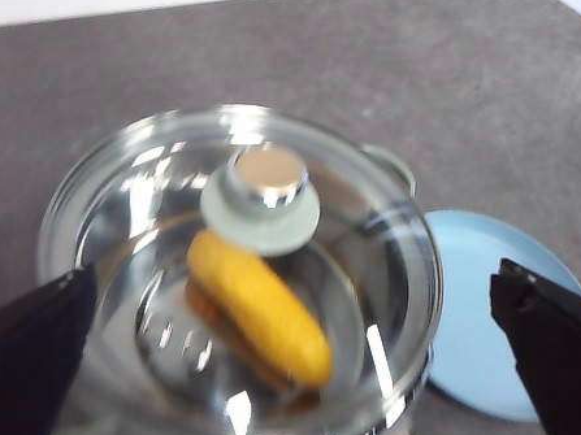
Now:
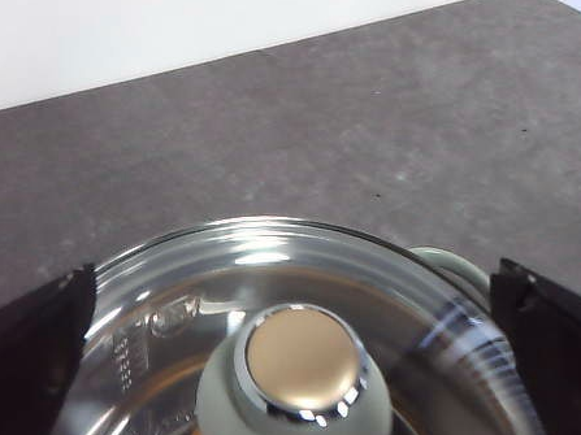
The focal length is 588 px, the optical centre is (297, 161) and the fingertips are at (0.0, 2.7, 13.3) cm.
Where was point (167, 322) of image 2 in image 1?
[177, 175]
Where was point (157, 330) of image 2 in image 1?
[169, 184]
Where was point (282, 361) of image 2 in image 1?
[257, 172]
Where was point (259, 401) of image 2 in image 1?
[240, 190]
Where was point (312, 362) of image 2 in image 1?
[274, 175]
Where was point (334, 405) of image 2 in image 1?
[284, 196]
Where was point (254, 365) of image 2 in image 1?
[240, 171]
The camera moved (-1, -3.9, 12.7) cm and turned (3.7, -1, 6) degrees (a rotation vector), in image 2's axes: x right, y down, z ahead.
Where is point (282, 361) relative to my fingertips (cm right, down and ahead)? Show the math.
In image 1: (257, 172)
Lens distortion: small
Corrected for the turn = (257, 172) rotated by (-3.7, 1, -6) degrees = (271, 214)
Parallax in y = 214 - 361 = -147 px
Pixels from centre = 214 - 161 = 53 px
Depth = (focal length × move down - pixels from centre × move ahead) / parallax = (588 × (-3.9) - 53 × 12.7) / (-147) = (-2293.2 - 673.1) / (-147) = -2966.3 / (-147) = 20.2 cm
Right of the camera = (x - centre x) × depth / focal length = (282 - 297) × 20.2 / 588 = -0.5 cm
Down from the camera = (y - centre y) × depth / focal length = (361 - 161) × 20.2 / 588 = 6.9 cm
Offset = (right, down, depth) - fingertips = (-0.5, 6.9, 20.2) - (0.0, 2.7, 13.3) = (-0.5, 4.2, 6.9) cm
Between the fingers? no
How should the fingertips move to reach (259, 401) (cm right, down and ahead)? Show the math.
In image 1: (240, 190)
Lens distortion: small
Corrected for the turn = (240, 190) rotated by (-3.7, 1, -6) degrees = (255, 233)
Parallax in y = 233 - 401 = -168 px
Pixels from centre = 233 - 161 = 72 px
Depth = (focal length × move down - pixels from centre × move ahead) / parallax = (588 × (-3.9) - 72 × 12.7) / (-168) = (-2293.2 - 914.4) / (-168) = -3207.6 / (-168) = 19.1 cm
Right of the camera = (x - centre x) × depth / focal length = (259 - 297) × 19.1 / 588 = -1.2 cm
Down from the camera = (y - centre y) × depth / focal length = (401 - 161) × 19.1 / 588 = 7.8 cm
Offset = (right, down, depth) - fingertips = (-1.2, 7.8, 19.1) - (0.0, 2.7, 13.3) = (-1.2, 5.1, 5.8) cm
Between the fingers? no
